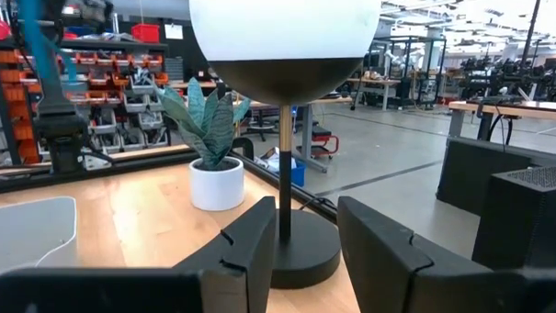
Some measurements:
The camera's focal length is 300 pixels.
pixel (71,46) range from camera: 185.5 centimeters
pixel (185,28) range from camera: 452.9 centimeters
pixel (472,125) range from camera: 286.5 centimeters
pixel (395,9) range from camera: 529.7 centimeters
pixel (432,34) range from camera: 528.6 centimeters
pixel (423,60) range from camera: 543.6 centimeters
